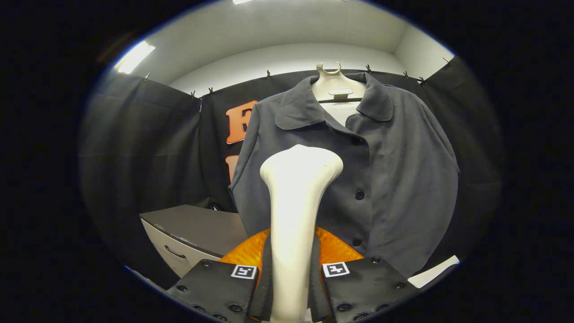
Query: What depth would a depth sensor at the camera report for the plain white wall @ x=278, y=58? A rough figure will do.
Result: 1465 millimeters
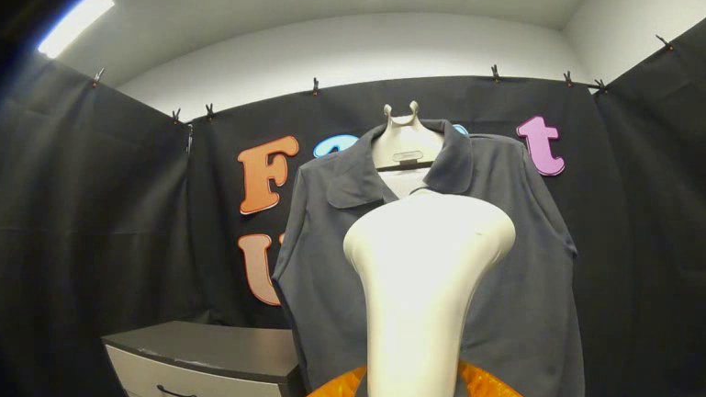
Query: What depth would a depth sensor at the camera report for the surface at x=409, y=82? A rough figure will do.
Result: 1306 millimeters
